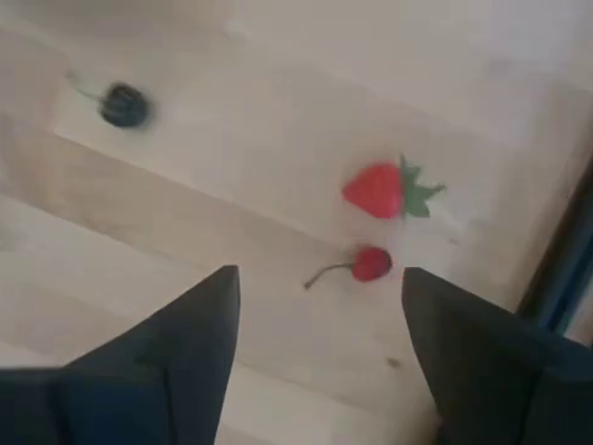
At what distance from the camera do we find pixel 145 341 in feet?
0.21

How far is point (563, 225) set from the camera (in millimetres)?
252

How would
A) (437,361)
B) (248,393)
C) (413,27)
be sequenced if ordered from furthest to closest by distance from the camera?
(248,393) > (413,27) > (437,361)

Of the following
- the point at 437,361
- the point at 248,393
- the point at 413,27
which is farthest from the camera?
the point at 248,393

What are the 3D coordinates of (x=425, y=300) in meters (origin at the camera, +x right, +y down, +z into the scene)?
(0.030, 0.018, 0.092)

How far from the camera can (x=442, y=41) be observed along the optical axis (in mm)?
240

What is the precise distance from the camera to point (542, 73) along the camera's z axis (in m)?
0.24

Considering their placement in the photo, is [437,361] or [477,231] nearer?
[437,361]

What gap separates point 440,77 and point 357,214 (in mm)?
97

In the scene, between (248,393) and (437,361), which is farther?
(248,393)

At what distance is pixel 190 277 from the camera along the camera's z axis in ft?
0.84

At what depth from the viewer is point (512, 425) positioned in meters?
0.06

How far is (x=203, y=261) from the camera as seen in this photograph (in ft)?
0.84

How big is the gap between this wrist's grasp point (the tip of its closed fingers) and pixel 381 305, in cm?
16.1

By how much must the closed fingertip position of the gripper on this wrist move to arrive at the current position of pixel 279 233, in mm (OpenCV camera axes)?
(-19, -11, 144)

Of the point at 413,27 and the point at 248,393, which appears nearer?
the point at 413,27

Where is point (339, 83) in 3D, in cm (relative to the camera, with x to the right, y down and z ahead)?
(2.6, -8.5, 24.3)

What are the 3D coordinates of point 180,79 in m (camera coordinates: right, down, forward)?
(-0.071, -0.088, 0.242)

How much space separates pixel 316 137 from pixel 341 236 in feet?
0.21

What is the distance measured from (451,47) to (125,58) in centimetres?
19.9

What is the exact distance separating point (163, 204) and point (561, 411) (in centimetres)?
23.3

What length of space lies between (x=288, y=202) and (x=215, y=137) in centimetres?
6.0

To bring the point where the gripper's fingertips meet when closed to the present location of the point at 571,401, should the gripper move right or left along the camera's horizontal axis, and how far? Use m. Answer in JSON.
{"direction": "right", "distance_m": 0.027}

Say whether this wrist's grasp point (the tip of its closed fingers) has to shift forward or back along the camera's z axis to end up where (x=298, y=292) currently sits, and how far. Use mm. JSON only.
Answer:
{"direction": "forward", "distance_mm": 148}

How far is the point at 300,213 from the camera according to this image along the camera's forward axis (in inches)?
9.92

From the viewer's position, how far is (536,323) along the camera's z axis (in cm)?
24.8

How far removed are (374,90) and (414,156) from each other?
0.05 metres
